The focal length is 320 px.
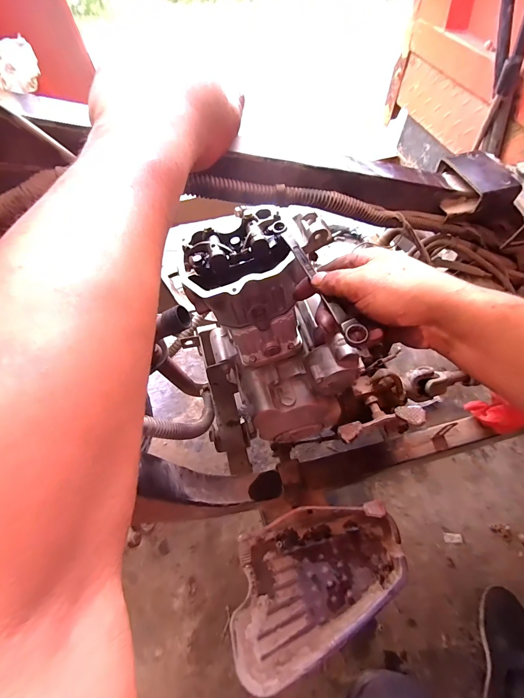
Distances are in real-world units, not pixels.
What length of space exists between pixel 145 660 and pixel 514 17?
142.5cm

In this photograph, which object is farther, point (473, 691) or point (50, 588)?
point (473, 691)

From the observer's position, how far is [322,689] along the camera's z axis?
68.8 centimetres

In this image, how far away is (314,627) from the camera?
0.486 metres

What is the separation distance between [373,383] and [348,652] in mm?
641

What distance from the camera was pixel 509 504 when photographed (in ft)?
2.857

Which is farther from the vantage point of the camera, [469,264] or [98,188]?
[469,264]

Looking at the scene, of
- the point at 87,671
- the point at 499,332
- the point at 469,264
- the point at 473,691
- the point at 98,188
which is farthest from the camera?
the point at 473,691

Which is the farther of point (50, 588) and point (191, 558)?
point (191, 558)

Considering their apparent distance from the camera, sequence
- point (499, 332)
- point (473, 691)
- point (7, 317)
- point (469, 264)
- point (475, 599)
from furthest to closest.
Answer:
point (475, 599) > point (473, 691) > point (469, 264) > point (499, 332) > point (7, 317)

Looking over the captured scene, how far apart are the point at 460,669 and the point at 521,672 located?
14.5cm

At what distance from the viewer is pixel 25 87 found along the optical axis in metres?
0.245

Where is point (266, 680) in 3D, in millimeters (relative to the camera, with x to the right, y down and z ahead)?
(7, 461, 444)

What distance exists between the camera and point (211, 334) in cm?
57.3

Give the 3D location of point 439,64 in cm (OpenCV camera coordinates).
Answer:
(40.4, -65.1, 73.0)

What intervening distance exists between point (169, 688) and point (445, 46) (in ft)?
4.948

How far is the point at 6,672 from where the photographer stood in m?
0.077

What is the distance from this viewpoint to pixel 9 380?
0.324ft

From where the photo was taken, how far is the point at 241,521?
829 millimetres

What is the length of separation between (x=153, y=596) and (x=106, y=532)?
851 mm

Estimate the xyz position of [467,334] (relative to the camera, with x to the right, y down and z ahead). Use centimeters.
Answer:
(15.5, -1.1, 24.1)

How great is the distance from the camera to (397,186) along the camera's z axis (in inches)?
13.48

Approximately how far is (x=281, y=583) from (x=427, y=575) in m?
0.493
